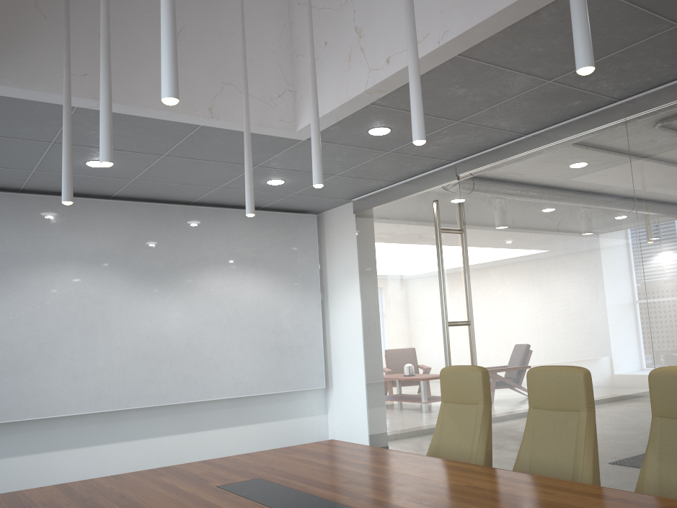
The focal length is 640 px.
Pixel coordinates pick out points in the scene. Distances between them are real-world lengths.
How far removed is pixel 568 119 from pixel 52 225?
5.60 m

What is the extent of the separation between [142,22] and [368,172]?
3.09 m

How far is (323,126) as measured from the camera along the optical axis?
5.61 metres

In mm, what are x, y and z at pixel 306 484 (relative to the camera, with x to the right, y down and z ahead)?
(-170, 1209, 3351)

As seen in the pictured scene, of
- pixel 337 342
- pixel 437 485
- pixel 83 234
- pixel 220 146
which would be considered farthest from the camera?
pixel 337 342

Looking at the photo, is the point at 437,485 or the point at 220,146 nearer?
the point at 437,485

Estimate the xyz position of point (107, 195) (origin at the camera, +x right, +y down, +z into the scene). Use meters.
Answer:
(-2.77, -0.70, 7.67)

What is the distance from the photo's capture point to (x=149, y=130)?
5490 mm

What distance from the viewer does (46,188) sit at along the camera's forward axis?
284 inches

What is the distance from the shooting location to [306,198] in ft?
27.6

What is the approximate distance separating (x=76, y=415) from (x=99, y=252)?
1.88 meters

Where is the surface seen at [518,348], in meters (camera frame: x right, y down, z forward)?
(1.78, 0.94, 6.28)

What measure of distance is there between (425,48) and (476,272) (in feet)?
10.1

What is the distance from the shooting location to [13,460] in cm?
691

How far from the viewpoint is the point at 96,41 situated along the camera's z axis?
4.81 meters

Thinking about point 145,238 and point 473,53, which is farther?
point 145,238

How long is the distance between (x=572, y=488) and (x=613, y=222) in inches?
124

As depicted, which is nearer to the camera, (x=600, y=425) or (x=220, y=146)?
(x=600, y=425)

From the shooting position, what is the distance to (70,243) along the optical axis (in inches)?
289

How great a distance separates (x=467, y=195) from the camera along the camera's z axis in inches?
273

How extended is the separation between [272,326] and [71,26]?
15.9 ft

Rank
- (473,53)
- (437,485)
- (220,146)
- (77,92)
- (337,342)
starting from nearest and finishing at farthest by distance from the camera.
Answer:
1. (437,485)
2. (473,53)
3. (77,92)
4. (220,146)
5. (337,342)

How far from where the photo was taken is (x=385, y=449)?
424cm
